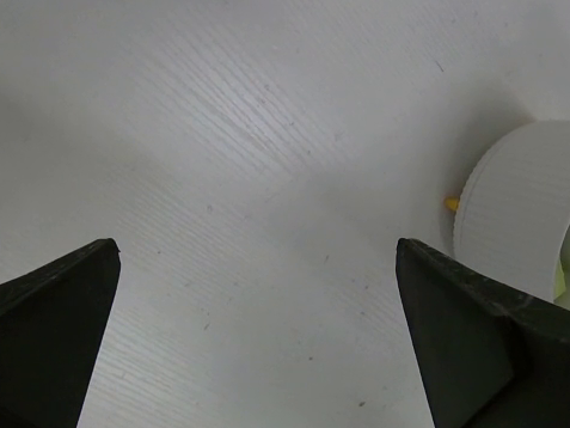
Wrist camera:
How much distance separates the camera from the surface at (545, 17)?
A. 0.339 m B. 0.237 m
A

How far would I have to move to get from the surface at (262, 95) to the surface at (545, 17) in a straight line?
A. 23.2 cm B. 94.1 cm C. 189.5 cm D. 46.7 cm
A

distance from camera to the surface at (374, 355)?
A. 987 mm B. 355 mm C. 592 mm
B

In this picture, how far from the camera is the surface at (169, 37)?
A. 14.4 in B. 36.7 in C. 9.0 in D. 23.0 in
C

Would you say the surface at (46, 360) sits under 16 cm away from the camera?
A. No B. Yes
B

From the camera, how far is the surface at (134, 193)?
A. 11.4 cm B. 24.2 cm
B

